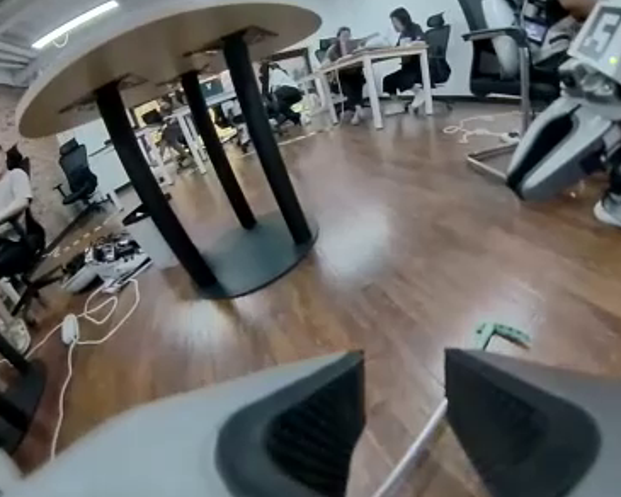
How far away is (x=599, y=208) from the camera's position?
496 millimetres

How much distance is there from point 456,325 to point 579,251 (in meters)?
0.461

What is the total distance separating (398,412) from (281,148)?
2601 mm

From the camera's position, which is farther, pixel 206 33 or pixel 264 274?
pixel 264 274

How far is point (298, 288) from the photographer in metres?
0.803

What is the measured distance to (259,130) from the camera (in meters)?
0.754

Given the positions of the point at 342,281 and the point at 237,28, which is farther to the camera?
the point at 342,281

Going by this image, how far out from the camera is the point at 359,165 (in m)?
1.511

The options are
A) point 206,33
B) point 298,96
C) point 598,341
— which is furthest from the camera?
point 298,96

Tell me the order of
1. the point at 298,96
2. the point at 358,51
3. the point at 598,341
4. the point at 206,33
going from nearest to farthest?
the point at 598,341, the point at 206,33, the point at 358,51, the point at 298,96

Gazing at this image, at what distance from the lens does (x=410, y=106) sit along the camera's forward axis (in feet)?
8.739

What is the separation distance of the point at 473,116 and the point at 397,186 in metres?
1.597

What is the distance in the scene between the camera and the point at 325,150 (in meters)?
2.051

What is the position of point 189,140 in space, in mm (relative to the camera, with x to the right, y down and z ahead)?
(-1336, -1105, 2650)

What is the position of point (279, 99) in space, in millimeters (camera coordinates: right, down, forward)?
(-554, -2181, 3568)

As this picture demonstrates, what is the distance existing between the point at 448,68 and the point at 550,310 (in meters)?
3.101

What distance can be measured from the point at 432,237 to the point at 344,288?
1.109 ft

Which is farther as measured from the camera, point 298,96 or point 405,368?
point 298,96

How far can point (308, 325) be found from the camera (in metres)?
0.671

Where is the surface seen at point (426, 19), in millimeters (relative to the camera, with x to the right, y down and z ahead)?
(1271, -2967, 2319)

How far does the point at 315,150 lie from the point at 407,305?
1.860 m

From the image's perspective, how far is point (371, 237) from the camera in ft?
2.902

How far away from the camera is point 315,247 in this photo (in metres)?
0.949
